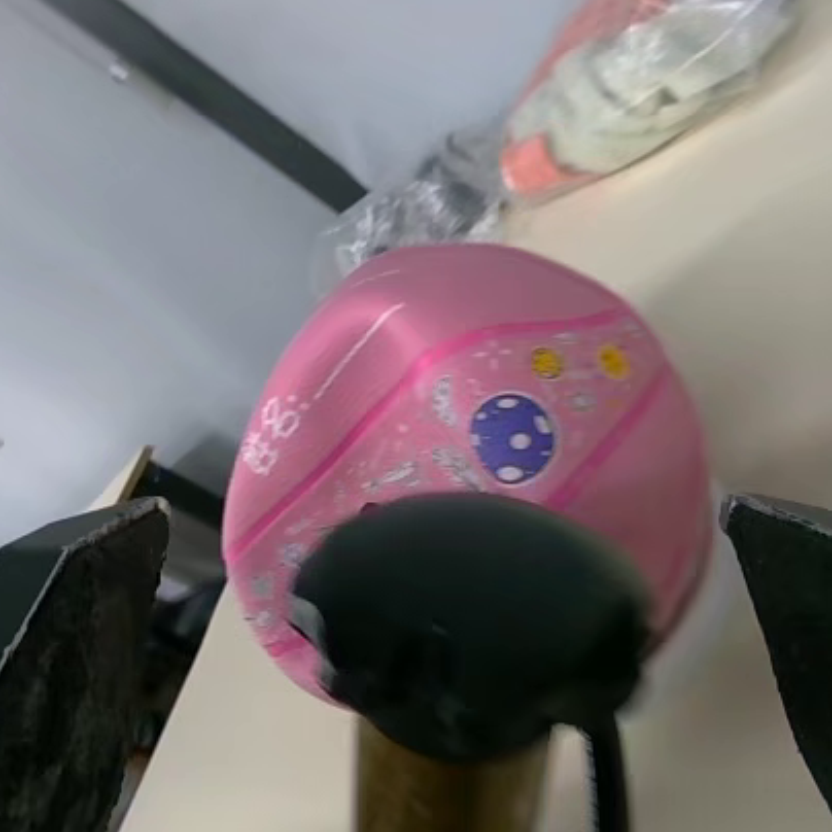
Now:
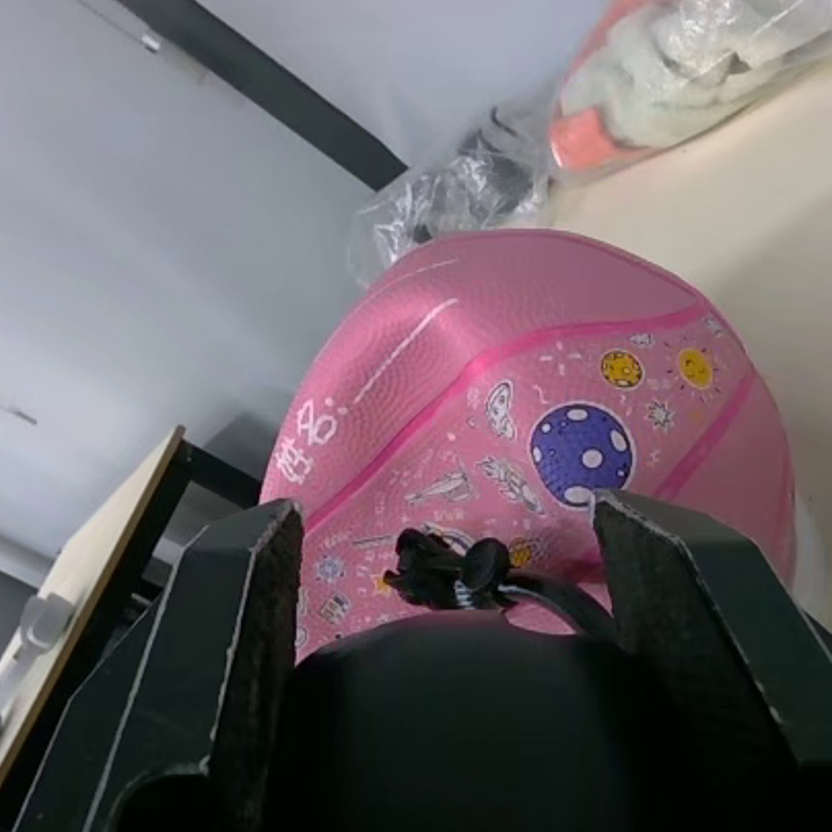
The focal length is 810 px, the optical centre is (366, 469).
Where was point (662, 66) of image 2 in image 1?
[600, 98]
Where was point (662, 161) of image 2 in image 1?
[603, 186]
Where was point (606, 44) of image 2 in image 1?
[551, 76]
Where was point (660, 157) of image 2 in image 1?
[601, 182]
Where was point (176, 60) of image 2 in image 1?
[143, 88]
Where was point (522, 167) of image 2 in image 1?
[476, 191]
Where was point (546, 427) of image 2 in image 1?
[482, 415]
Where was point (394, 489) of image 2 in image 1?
[352, 478]
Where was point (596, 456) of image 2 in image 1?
[524, 439]
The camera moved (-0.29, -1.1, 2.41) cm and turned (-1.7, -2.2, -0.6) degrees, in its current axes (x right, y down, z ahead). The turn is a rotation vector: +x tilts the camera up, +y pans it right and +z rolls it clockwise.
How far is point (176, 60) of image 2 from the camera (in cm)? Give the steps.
In image 1: (143, 88)
Lens distortion: small
Corrected for the turn = (143, 88) rotated by (1.7, 2.2, 0.6) degrees = (177, 60)
Disparity in x = 177 - 176 = 1 px, too small to triangulate
Estimated depth ~ 96.8 cm
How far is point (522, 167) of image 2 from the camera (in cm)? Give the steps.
In image 1: (476, 191)
Lens distortion: small
Corrected for the turn = (476, 191) rotated by (1.7, 2.2, 0.6) degrees = (512, 163)
Disparity in x = 512 - 522 = -10 px
Pixels from centre = 512 - 366 = 146 px
Depth = (focal length * move right - pixels from centre * move ahead) / disparity = (810 * (-0.29) - 146 * 2.41) / (-10) = (-234.9 - 351.86) / (-10) = -586.76 / (-10) = 58.7 cm
